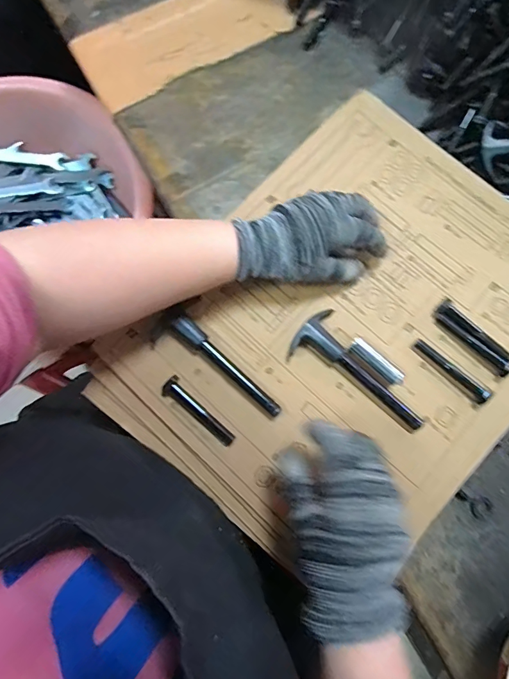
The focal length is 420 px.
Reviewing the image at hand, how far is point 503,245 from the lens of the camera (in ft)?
1.31

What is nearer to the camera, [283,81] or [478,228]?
[478,228]

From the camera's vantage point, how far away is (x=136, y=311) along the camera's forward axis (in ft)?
1.03

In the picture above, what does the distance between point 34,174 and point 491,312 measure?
0.63 metres

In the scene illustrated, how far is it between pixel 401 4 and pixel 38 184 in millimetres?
516

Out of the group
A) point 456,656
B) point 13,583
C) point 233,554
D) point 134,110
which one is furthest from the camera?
point 134,110

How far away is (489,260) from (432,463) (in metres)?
0.20

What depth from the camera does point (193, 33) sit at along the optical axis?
0.47 meters

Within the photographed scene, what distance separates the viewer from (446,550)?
36.5cm

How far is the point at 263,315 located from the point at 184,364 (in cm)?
8.5

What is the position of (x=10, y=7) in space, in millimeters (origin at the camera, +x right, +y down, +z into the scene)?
(-417, -567, 716)

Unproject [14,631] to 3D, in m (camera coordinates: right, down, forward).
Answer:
(-0.089, 0.109, 0.156)

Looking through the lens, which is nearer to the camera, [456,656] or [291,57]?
[456,656]

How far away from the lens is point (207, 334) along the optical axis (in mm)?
372

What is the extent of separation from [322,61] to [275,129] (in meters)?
0.10

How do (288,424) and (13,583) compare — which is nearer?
(13,583)

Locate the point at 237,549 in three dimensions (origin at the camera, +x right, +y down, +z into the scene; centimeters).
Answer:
(-1.3, 15.6, 31.2)

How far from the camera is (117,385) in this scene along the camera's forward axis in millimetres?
373

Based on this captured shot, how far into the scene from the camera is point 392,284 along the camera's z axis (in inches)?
15.46

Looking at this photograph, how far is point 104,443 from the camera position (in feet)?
0.99

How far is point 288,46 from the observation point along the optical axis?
0.47m

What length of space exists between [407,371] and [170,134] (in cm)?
34.1

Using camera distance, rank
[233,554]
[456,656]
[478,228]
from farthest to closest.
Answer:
[478,228] → [456,656] → [233,554]
